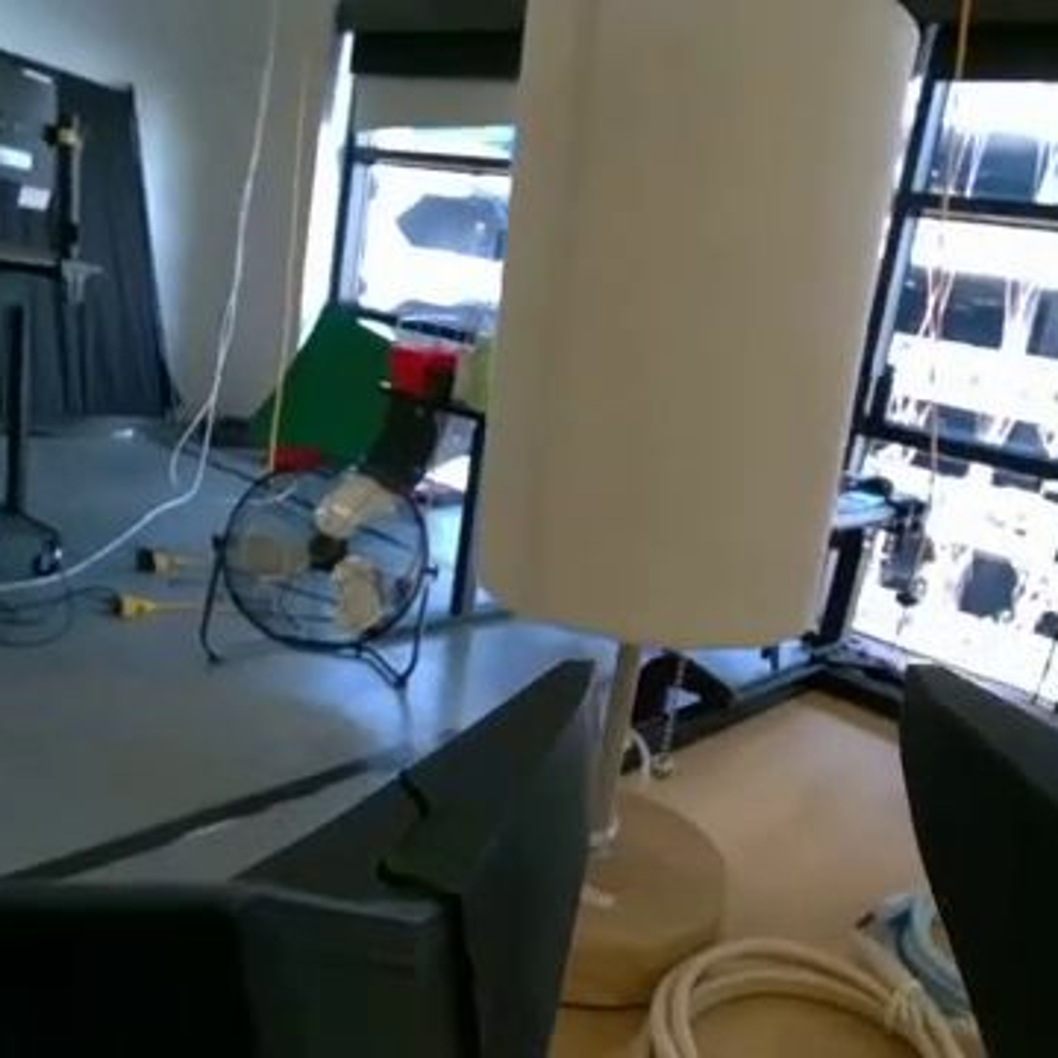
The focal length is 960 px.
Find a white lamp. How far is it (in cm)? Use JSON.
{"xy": [712, 107], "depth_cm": 32.8}
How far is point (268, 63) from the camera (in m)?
4.428
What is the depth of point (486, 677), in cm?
291.4
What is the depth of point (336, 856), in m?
0.063
